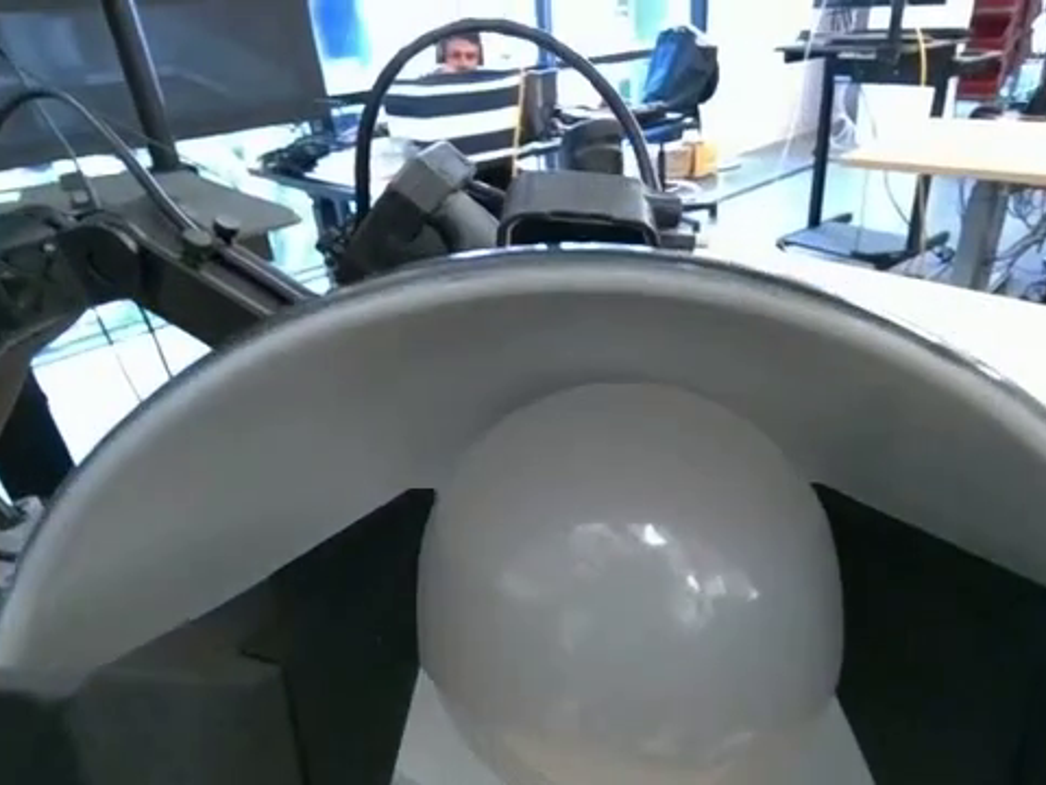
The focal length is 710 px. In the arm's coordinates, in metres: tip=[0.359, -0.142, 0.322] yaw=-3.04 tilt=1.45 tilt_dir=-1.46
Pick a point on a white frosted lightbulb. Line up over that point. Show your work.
White frosted lightbulb: at (626, 581)
Spot straight below the gripper: below the picture
Error right in the picture ≈ -0.001 m
Error up in the picture ≈ -0.026 m (measured parallel to the ground, though from here the point appears above the landing spot)
Picture right, in the arm's axes = (cos(yaw), sin(yaw)) = (cos(-3.04), sin(-3.04)) = (-0.995, -0.101)
Picture up, in the arm's axes = (-sin(yaw), cos(yaw)) = (0.101, -0.995)
Move = error right × picture right + error up × picture up = -0.001 × (-0.995, -0.101) + (-0.026) × (0.101, -0.995) = (-0.002, 0.026) m
Goal = tip + move = (0.359, -0.142) + (-0.002, 0.026) = (0.357, -0.116) m
Distance to move = √((-0.002)² + 0.026²) = 0.026 m
Lined up before the move (within 0.02 m)? 0.026 ≥ 0.02, so no
